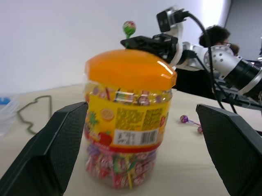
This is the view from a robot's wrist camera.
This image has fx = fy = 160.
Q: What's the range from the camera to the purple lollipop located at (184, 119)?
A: 50.2 cm
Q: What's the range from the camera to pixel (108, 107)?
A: 20.7 cm
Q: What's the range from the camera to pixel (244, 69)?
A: 32.1 cm
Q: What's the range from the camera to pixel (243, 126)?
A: 6.7 cm
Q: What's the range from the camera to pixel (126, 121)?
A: 20.6 cm
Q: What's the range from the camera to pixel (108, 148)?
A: 22.5 cm
